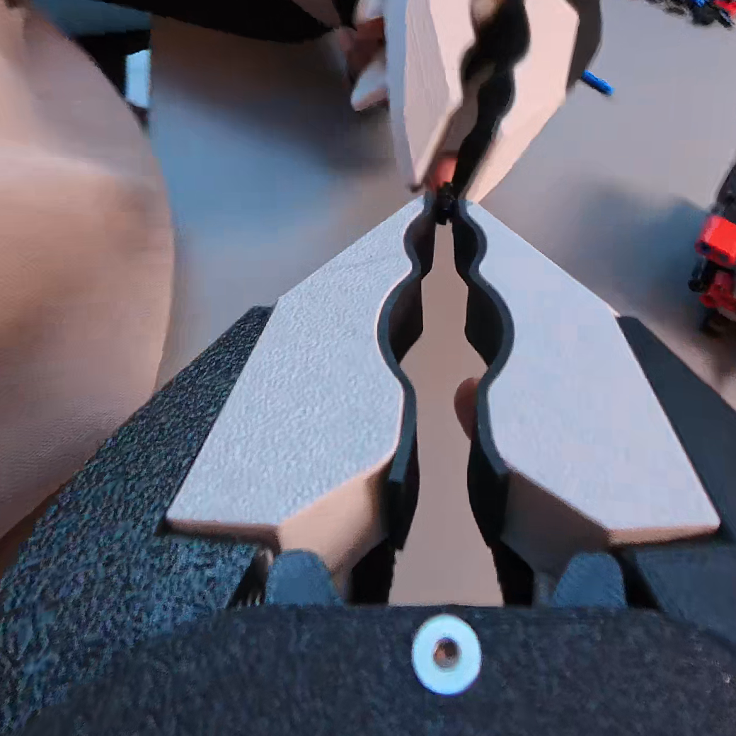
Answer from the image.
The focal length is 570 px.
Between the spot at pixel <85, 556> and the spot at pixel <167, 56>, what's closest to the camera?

The spot at pixel <85, 556>.

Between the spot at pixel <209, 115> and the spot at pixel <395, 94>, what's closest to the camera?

The spot at pixel <395, 94>.

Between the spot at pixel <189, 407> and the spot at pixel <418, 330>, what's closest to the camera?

The spot at pixel <189, 407>.

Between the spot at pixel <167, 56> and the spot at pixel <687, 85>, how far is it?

~0.306 m

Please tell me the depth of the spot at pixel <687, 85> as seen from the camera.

Roughly 0.307 m.

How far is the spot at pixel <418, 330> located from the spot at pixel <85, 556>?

About 0.069 m.

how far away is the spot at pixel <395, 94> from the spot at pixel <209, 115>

Roughly 0.159 m.

